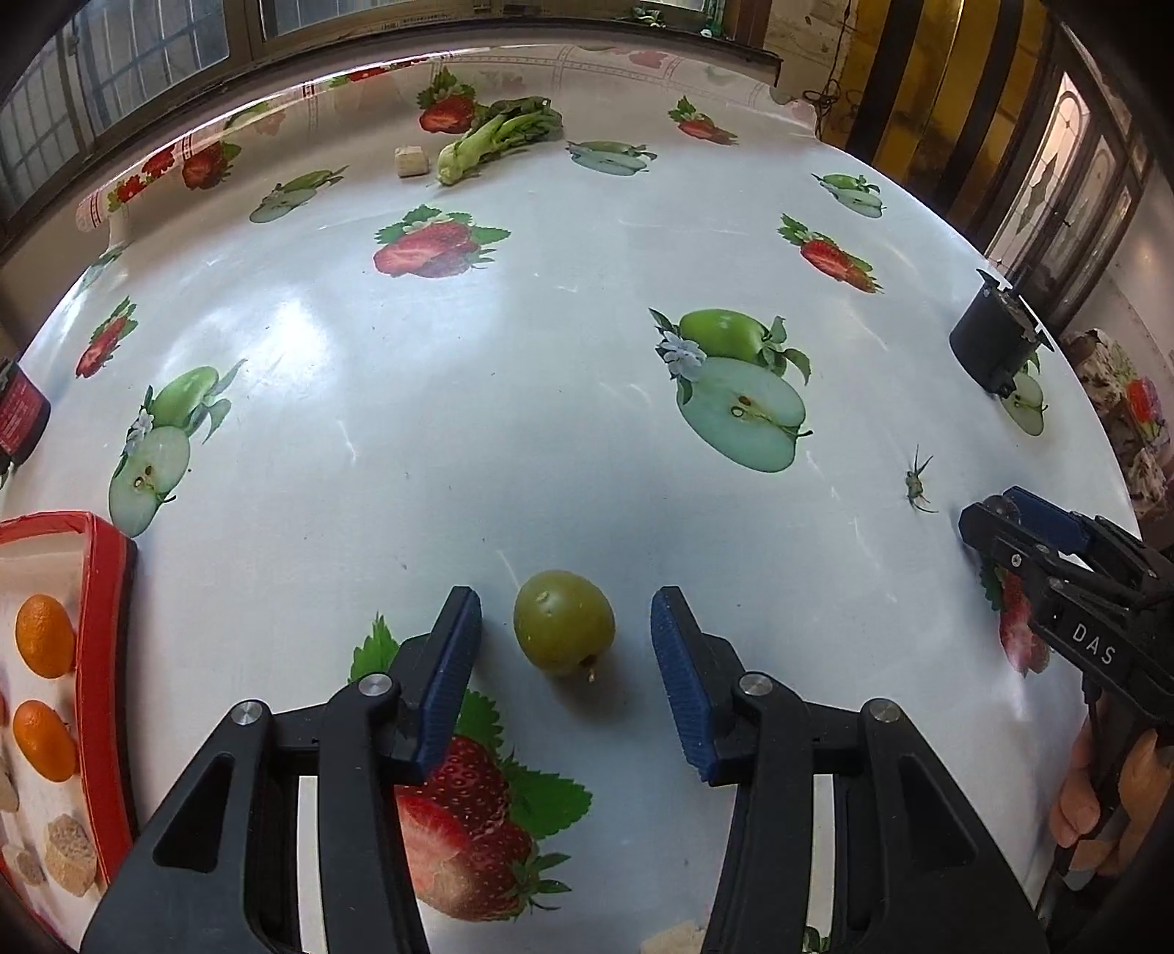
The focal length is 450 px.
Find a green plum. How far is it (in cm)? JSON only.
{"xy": [563, 621], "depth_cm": 10.4}
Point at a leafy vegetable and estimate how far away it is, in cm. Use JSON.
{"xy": [497, 137], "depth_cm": 27.1}
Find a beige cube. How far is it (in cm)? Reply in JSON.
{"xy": [411, 161], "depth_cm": 25.8}
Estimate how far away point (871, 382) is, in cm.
18.5
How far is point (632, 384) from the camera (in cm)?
17.0
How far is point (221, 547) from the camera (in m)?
0.127
